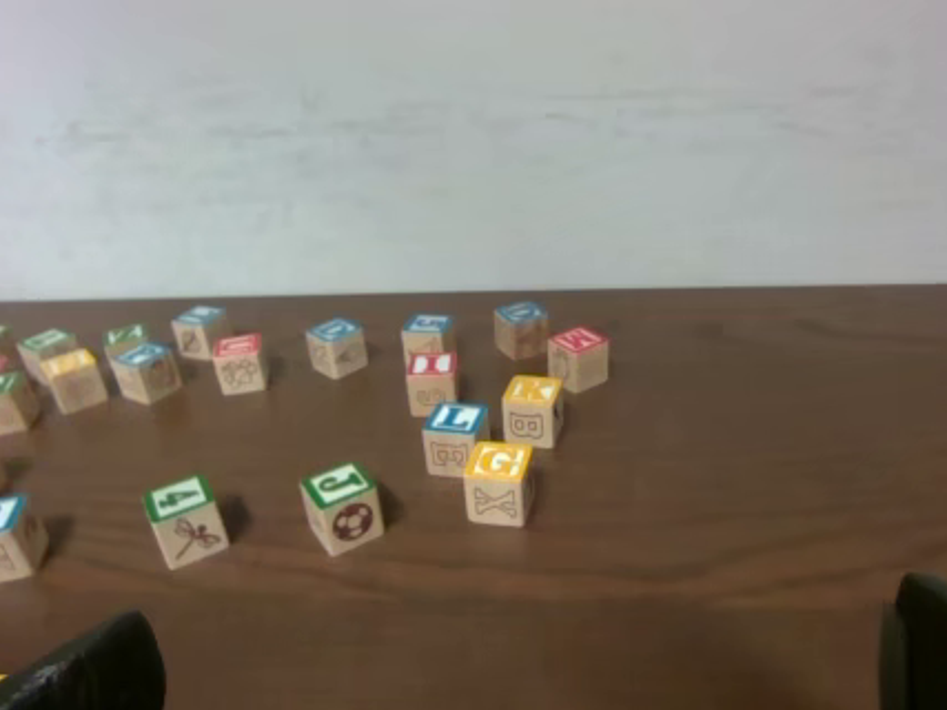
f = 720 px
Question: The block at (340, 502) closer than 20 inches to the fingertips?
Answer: yes

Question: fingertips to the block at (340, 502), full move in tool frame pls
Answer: left 3.1 inches / down 4.6 inches / forward 8.6 inches

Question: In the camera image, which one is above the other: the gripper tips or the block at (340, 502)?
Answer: the block at (340, 502)

